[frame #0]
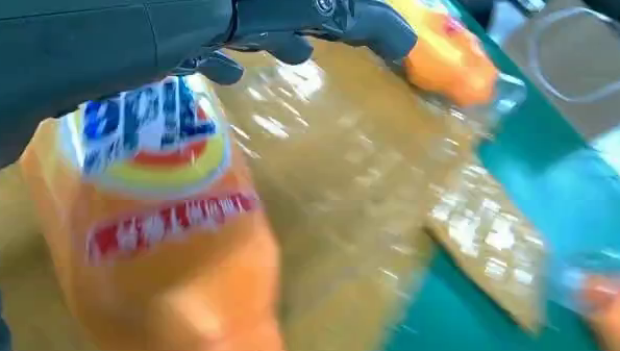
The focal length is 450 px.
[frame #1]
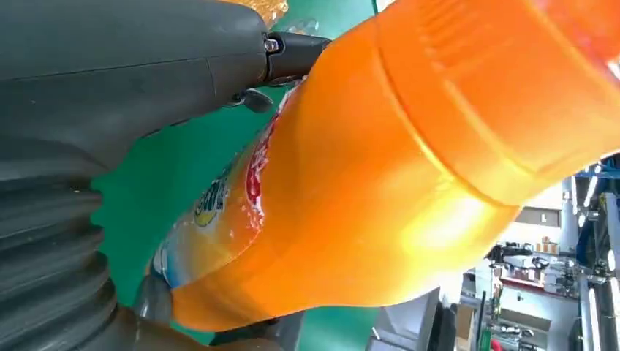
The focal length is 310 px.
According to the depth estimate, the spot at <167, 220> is 318 mm from the camera.
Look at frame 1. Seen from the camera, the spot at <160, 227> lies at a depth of 312 mm.
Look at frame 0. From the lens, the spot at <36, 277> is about 180 mm away.
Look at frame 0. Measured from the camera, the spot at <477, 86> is 404 mm away.
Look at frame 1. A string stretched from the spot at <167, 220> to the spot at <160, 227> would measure 9 mm.
